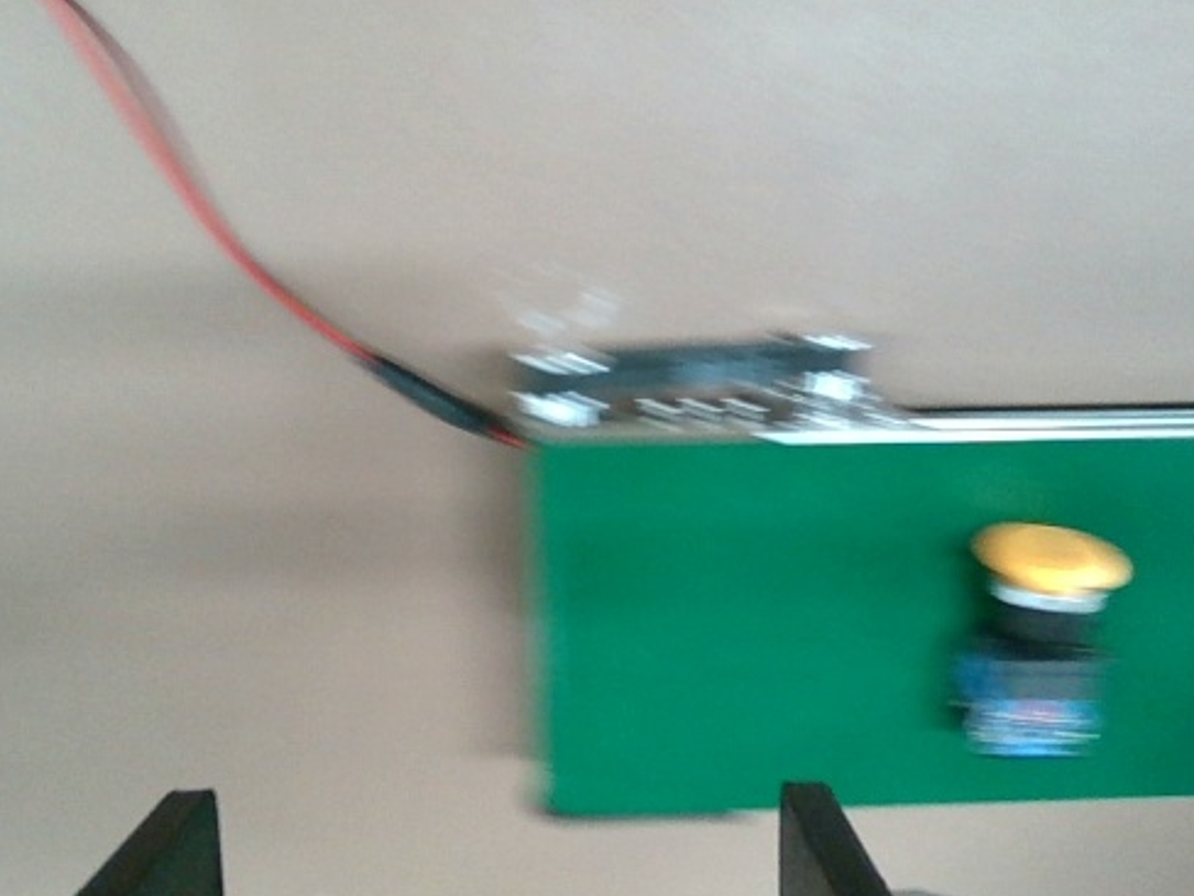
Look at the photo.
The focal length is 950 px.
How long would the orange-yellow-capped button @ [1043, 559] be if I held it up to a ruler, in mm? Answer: 55
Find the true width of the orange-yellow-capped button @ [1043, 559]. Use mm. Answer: 23
